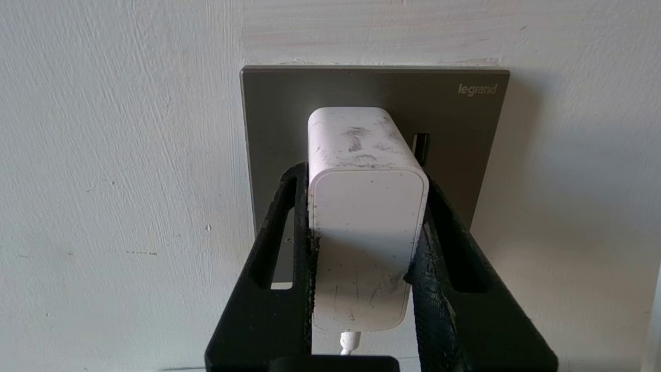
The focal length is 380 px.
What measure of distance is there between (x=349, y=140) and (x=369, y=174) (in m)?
0.017

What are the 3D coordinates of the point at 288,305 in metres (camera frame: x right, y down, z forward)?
(-0.009, 0.024, 0.076)

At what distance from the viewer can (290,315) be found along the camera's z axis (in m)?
0.074

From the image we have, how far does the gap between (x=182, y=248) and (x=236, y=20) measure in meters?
0.095

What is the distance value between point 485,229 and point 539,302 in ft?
0.195

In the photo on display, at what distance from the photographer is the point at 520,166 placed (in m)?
0.152

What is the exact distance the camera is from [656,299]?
19.5 centimetres

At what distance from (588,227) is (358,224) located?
12.8 centimetres

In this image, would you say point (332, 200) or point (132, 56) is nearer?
point (332, 200)

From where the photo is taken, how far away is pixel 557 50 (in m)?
0.133

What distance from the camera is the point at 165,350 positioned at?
190mm

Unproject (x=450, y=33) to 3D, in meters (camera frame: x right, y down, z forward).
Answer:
(0.040, -0.051, 0.128)

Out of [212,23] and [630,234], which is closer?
[212,23]

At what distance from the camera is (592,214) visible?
166 mm

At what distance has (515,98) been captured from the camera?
0.139 meters

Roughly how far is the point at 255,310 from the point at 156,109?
0.091m

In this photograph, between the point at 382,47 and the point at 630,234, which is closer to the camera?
the point at 382,47

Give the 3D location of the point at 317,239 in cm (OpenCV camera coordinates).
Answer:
(-0.4, 1.4, 10.1)

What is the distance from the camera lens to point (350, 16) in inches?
4.83

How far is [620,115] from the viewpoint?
0.147 metres

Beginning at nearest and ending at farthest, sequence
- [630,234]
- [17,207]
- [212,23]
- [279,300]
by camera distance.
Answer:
1. [279,300]
2. [212,23]
3. [17,207]
4. [630,234]

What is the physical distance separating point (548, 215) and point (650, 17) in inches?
3.08

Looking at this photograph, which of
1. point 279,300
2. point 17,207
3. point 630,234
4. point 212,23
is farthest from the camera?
point 630,234
